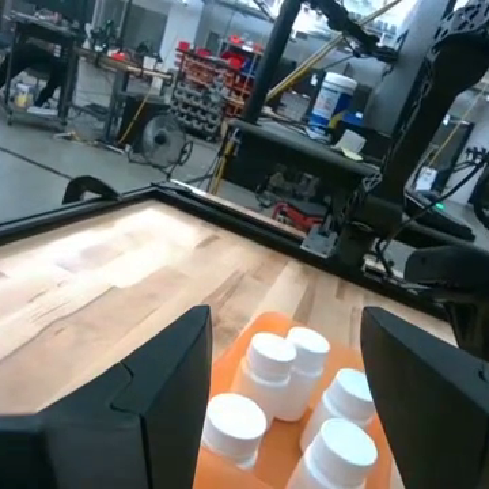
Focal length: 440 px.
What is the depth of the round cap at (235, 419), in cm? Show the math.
Physical size ≈ 3.5 cm
Endpoints: (223, 455), (243, 397)
Size in the image = √((243 − 223)² + (455 − 397)²) = 61 px
Depth = focal length × physical size / size in the image = 440 × 3.5 / 61 = 25.2 cm
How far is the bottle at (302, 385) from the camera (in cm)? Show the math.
Physical size ≈ 7.4 cm
Endpoints: (299, 418), (309, 329)
Size in the image = √((309 − 299)² + (418 − 329)²) = 90 px
Depth = focal length × physical size / size in the image = 440 × 7.4 / 90 = 36.2 cm
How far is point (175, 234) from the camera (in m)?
0.686
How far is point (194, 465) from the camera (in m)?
0.088
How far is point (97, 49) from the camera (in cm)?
407.0
